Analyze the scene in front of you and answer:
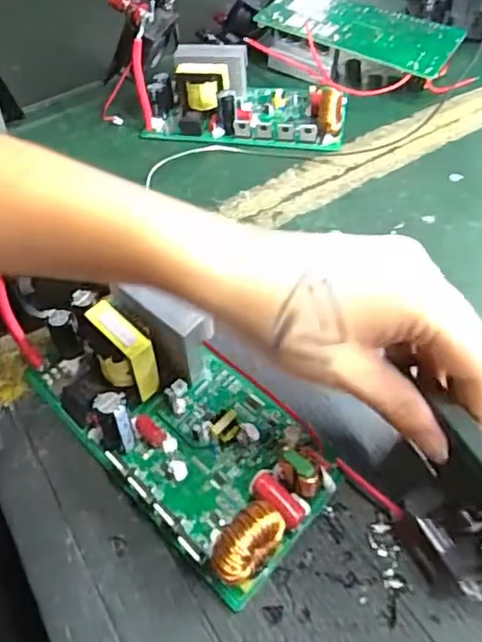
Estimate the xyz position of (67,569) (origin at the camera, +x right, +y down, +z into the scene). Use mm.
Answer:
(-90, 121, 335)

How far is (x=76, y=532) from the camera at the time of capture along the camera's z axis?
1.134 ft

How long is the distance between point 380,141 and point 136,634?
0.41 meters

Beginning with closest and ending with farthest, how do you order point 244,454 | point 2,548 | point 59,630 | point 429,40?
point 59,630, point 244,454, point 2,548, point 429,40

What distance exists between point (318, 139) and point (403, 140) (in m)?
0.07

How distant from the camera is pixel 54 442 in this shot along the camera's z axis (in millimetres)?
375

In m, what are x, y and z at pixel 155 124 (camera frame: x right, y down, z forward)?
(-0.084, -0.195, 0.571)

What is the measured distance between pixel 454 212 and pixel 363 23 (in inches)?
9.30

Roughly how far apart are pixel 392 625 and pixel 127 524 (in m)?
0.13

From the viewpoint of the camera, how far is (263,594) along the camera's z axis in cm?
33.0

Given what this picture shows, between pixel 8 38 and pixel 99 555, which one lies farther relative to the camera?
pixel 8 38

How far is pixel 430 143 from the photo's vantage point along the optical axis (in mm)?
531

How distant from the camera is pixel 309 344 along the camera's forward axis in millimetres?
267

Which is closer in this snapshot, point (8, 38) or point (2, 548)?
point (2, 548)

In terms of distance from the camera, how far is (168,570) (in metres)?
0.34

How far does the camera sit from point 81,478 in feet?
1.19

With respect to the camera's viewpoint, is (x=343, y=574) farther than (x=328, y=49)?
No

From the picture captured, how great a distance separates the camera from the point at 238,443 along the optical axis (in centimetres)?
36.8

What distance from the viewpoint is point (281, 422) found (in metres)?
0.38

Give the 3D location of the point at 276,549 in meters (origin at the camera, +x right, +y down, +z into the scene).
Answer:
(0.015, 0.107, 0.334)

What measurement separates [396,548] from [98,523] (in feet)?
0.50

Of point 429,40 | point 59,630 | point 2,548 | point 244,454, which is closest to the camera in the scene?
point 59,630
